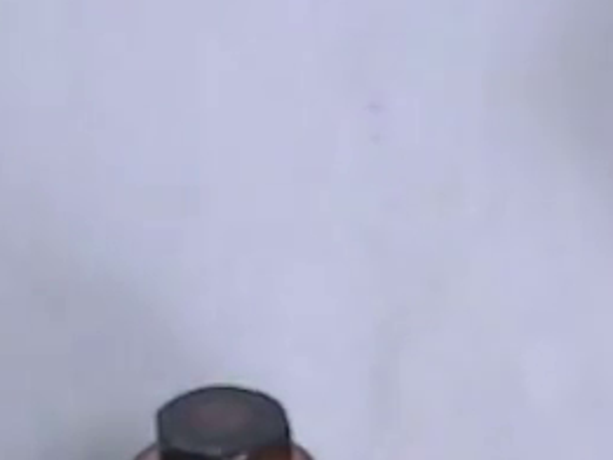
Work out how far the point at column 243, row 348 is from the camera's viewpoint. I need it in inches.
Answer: about 5.5 in
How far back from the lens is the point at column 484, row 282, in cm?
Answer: about 14.0 cm
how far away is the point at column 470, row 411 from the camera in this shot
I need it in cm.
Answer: about 14.0 cm
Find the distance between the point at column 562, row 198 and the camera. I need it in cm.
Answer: about 14.0 cm
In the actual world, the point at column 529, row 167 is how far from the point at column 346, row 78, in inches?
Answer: about 1.0 in
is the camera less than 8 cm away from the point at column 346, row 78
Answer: no
